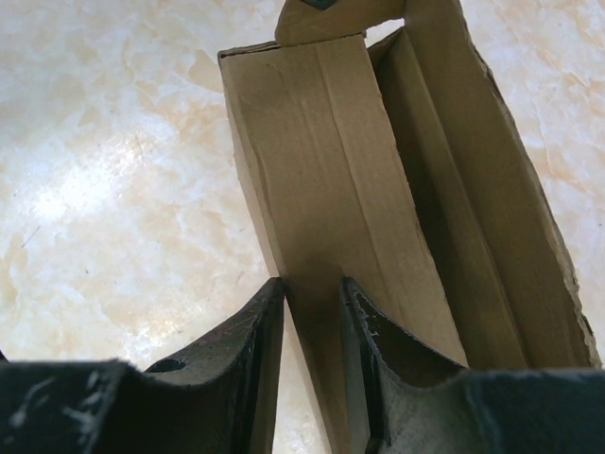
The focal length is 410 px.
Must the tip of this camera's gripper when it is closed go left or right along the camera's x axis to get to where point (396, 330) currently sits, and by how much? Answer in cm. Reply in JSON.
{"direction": "right", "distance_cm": 1.9}

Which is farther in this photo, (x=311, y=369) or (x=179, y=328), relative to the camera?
(x=179, y=328)

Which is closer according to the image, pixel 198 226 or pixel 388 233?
pixel 388 233

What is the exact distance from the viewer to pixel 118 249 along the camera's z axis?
31.9cm

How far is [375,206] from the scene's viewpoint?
0.15 m

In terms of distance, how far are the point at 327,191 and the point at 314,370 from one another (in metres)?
0.07

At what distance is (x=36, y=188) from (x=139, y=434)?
342mm

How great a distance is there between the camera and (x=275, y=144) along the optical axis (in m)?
0.15

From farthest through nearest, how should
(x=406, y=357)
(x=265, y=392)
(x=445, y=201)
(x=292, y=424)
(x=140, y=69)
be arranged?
(x=140, y=69) → (x=292, y=424) → (x=445, y=201) → (x=265, y=392) → (x=406, y=357)

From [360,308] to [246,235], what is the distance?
0.746ft

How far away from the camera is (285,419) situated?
313 millimetres

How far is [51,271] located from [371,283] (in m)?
0.27

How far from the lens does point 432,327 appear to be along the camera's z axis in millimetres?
152

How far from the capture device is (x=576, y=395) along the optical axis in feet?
0.10

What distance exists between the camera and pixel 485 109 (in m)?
0.14

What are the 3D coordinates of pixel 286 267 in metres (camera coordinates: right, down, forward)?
(-0.005, 0.015, 0.148)

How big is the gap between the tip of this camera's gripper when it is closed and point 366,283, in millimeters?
20

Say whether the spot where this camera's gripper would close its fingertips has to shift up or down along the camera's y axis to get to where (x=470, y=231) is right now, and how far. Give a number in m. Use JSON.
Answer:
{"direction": "up", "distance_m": 0.020}

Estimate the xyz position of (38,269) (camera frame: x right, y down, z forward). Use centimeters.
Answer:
(-19.7, 3.2, 31.2)

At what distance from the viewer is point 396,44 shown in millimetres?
169

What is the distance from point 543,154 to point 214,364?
0.39 metres

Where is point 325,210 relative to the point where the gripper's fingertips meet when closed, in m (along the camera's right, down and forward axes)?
(0.005, -0.028, 0.003)

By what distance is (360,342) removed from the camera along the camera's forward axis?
0.09 meters

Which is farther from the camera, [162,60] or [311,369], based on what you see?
[162,60]

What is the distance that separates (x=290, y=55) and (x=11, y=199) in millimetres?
273

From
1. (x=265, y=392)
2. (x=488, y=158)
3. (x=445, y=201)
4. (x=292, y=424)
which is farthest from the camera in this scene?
(x=292, y=424)

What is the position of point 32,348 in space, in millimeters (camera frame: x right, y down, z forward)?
(-196, 89, 304)
